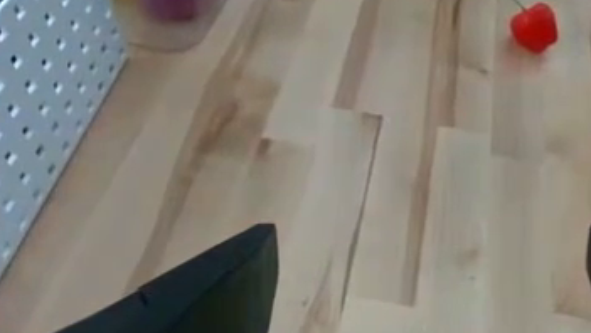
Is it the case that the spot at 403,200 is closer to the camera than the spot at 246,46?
yes
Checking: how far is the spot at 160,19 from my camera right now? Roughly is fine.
472 mm
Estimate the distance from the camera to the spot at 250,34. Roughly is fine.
497 mm
